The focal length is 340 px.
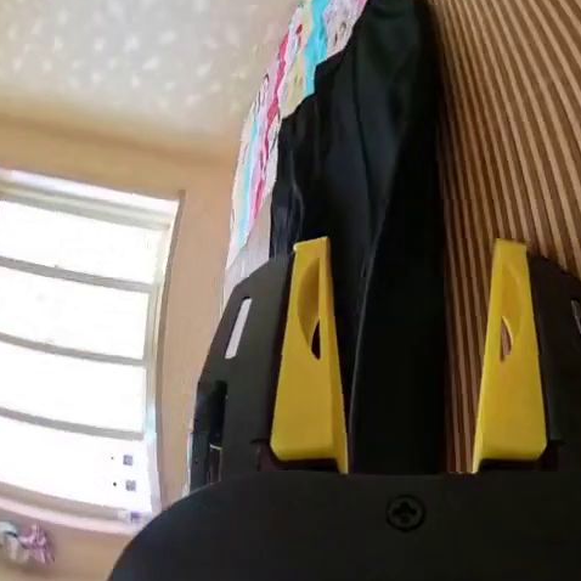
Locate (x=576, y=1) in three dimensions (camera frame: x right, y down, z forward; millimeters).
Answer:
(100, -113, 67)

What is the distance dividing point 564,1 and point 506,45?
0.04m

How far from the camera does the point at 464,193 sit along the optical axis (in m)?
0.14

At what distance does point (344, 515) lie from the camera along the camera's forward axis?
48mm

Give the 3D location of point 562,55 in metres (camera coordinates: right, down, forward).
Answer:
(0.096, -0.090, 0.079)

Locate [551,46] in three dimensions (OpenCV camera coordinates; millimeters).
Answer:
(95, -97, 83)

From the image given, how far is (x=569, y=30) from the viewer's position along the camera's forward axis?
7.3 centimetres

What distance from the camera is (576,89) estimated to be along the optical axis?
0.07m

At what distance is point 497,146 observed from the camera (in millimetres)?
116

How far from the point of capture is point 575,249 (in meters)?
0.08

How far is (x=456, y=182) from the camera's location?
14.2cm

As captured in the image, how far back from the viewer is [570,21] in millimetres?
72

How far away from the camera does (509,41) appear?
104 mm
